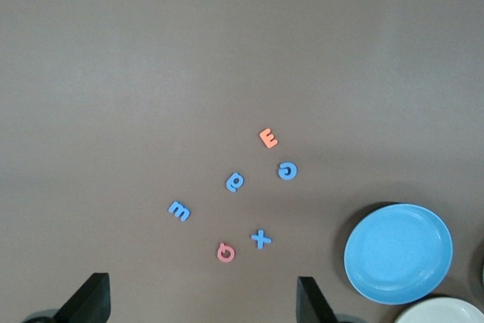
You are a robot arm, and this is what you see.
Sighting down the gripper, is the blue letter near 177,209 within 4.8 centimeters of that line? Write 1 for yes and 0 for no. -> 0
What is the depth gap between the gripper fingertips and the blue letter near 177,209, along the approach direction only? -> ~43.1 centimeters.
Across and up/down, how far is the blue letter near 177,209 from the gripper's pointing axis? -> 7.6 centimeters left, 4.7 centimeters down.
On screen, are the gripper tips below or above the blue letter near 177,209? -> Below.
